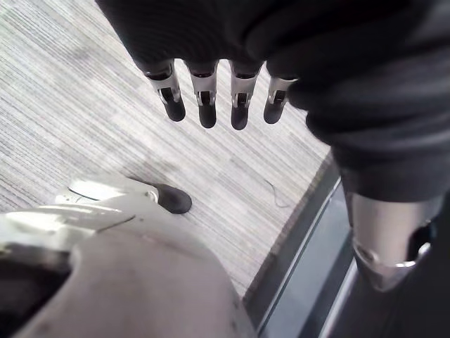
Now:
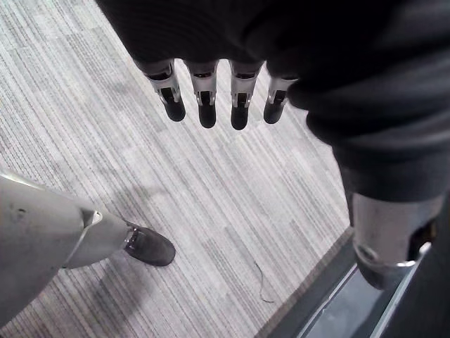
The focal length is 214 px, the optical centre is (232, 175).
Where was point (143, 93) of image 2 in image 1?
[104, 51]
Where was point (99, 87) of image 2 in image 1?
[60, 61]
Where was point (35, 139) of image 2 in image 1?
[31, 134]
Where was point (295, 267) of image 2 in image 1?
[302, 173]
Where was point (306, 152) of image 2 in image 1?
hidden
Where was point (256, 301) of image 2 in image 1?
[274, 209]
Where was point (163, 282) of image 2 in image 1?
[192, 217]
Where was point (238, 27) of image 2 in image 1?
on the gripper
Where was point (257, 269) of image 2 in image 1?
[268, 185]
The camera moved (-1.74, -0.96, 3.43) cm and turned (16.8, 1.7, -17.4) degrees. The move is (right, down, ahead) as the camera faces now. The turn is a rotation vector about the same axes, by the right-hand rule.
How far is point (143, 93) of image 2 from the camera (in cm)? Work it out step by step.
Same point in image 1: (104, 51)
Lens distortion: small
Without the rotation = (104, 51) rotated by (-16.8, -1.7, 17.4) degrees = (142, 94)
Parallax in x = 142 − 143 = -1 px, too small to triangulate
Depth by eye ≈ 56.7 cm
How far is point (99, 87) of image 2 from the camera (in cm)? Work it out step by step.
Same point in image 1: (60, 61)
Lens distortion: small
Without the rotation = (60, 61) rotated by (-16.8, -1.7, 17.4) degrees = (102, 90)
Parallax in x = 102 − 99 = 3 px, too small to triangulate
Depth by eye ≈ 53.4 cm
